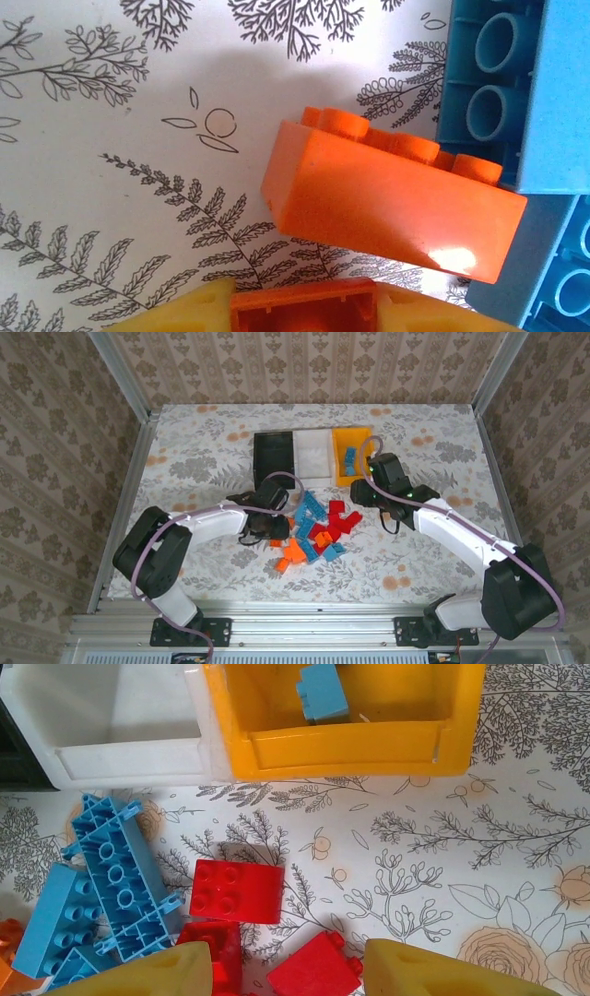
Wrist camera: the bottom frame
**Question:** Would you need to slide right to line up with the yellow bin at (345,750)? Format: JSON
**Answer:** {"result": true}

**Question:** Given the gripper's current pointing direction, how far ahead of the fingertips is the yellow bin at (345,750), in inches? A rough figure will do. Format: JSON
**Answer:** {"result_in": 5}

